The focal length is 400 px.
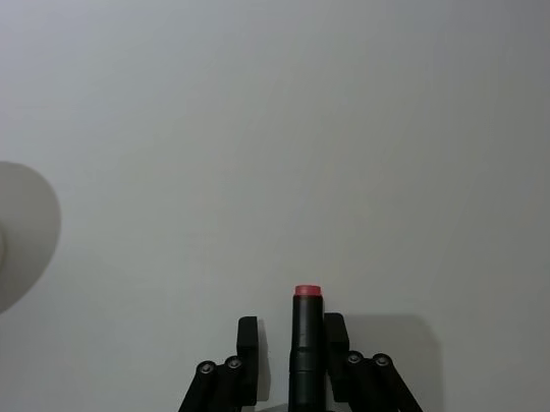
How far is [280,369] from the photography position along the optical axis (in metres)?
0.176

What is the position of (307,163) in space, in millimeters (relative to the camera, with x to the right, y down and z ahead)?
(18, -24, 223)

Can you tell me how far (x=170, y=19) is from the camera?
27.2 cm

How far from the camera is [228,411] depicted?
12.7 centimetres

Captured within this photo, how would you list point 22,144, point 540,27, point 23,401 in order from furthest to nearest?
point 540,27, point 22,144, point 23,401

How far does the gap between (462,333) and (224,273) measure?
115 mm

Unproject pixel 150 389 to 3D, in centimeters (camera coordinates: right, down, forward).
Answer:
(-5.5, 8.1, 17.4)

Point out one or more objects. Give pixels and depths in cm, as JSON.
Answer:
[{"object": "pen", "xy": [308, 338], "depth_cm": 16.4}]

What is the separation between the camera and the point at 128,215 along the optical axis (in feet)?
0.692

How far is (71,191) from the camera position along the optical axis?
0.218 m

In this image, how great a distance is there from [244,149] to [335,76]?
0.075 m

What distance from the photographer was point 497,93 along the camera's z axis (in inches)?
9.41

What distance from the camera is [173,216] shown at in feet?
0.690

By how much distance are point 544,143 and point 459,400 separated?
5.90 inches

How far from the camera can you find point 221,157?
8.90 inches

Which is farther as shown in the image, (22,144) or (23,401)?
(22,144)

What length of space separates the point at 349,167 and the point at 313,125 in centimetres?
3.4

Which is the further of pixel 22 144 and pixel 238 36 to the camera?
pixel 238 36
